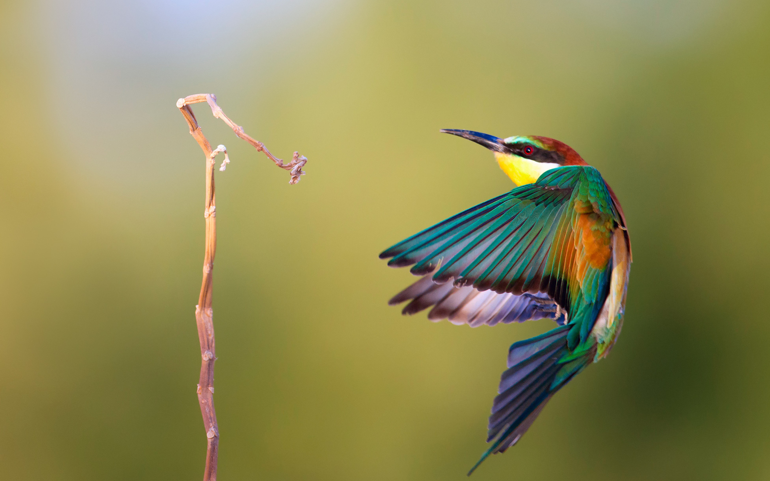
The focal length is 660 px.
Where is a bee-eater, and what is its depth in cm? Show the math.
Location: (527, 271)
Edges: (515, 443), (537, 139)
Apparent size = √((537 − 515)² + (443 − 139)²) = 305 px
Physical size ≈ 18.0 cm
Distance = focal length × physical size / apparent size = 660 × 18.0 / 305 = 39.0 cm
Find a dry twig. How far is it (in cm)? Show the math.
Location: (207, 263)
Edges: (204, 479), (213, 97)
Apparent size = √((213 − 204)² + (479 − 97)²) = 382 px
Physical size ≈ 17.2 cm
Distance = focal length × physical size / apparent size = 660 × 17.2 / 382 = 29.7 cm
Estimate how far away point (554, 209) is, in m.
0.39
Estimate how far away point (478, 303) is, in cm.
43.2
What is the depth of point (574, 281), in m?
0.40
